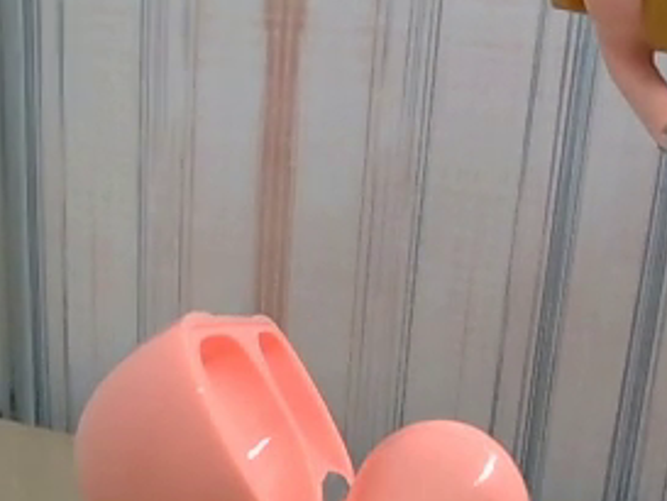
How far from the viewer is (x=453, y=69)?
70.2 centimetres

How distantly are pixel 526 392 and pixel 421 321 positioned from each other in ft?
0.322

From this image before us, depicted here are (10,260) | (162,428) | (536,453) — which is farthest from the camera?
(10,260)

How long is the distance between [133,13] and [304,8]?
0.472 ft

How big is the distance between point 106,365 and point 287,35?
0.326 m

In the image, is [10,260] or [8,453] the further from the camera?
[10,260]

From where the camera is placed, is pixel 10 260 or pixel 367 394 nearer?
pixel 367 394

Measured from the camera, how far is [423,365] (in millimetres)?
743

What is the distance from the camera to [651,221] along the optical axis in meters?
0.665

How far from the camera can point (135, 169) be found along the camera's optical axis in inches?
31.83

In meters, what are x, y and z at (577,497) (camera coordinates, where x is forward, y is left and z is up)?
(0.712, -0.190, -0.191)

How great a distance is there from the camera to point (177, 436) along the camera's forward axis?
2.87 inches

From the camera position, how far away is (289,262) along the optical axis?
0.772m

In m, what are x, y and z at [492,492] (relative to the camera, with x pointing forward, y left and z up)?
(0.068, -0.012, -0.018)

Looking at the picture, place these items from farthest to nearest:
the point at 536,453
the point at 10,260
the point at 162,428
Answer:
the point at 10,260, the point at 536,453, the point at 162,428

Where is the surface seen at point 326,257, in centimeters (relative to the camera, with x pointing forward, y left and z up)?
(76.0, 0.4, -0.7)

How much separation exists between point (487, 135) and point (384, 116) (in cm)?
8.0

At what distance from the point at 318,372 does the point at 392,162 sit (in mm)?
181

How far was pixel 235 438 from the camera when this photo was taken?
0.239ft

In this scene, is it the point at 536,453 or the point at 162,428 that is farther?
the point at 536,453

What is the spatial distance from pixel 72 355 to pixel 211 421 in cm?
82.2

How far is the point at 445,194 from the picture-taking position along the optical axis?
0.718 meters

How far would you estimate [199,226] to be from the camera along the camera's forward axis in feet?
2.612
